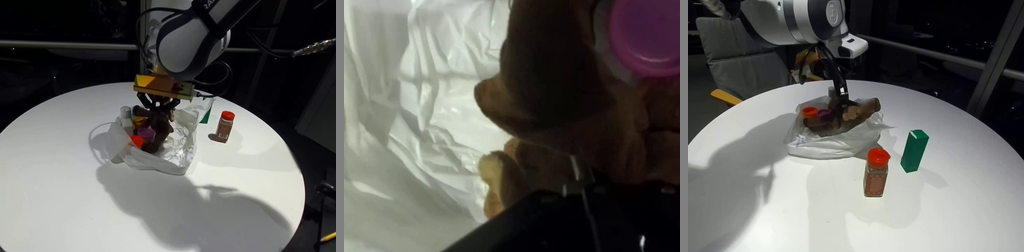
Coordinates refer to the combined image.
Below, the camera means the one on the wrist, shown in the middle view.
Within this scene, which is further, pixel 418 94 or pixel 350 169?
pixel 418 94

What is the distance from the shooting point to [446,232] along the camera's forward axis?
0.787 ft

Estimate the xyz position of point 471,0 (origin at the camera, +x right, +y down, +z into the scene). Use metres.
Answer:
(-0.021, -0.066, 0.194)

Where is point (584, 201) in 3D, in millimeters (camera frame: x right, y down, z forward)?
(24, 25, 120)

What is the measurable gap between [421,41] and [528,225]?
0.135m

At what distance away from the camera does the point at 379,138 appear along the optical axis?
0.218 m

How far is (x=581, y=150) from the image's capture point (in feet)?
0.443

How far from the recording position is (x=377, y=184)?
200 mm

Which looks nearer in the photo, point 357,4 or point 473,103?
point 357,4

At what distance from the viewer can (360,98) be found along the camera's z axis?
0.206m

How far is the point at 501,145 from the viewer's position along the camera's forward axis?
0.816ft

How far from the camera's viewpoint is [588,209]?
11.1 centimetres

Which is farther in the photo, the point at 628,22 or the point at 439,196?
the point at 439,196

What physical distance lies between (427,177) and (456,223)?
1.57 inches

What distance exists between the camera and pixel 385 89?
0.214 meters

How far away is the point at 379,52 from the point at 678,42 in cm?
15.3

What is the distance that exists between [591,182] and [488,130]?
0.119 m
